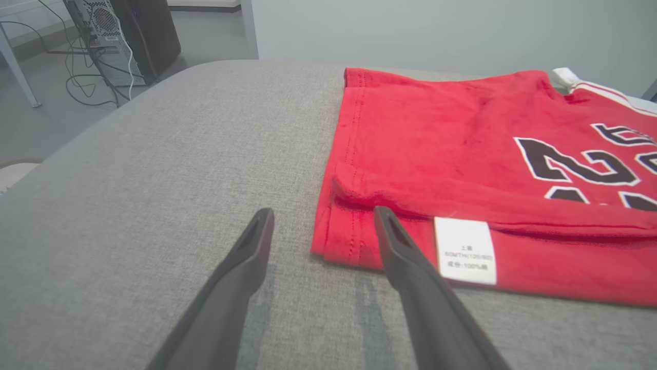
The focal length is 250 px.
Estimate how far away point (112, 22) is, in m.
0.887
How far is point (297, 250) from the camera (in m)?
0.136
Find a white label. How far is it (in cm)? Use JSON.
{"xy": [466, 252], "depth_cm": 12.2}
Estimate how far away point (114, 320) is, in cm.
11.5
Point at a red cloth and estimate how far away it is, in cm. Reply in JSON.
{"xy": [427, 158], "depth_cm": 17.9}
